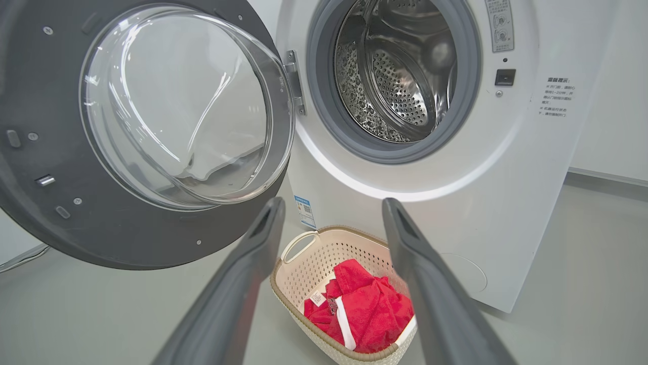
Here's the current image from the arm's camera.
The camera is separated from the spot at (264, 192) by 50 centimeters.
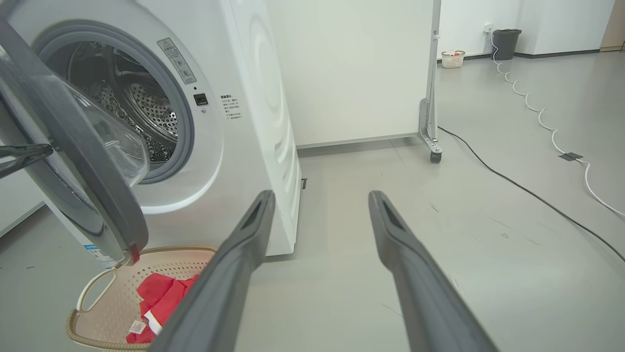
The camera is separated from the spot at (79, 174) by 27 centimeters.
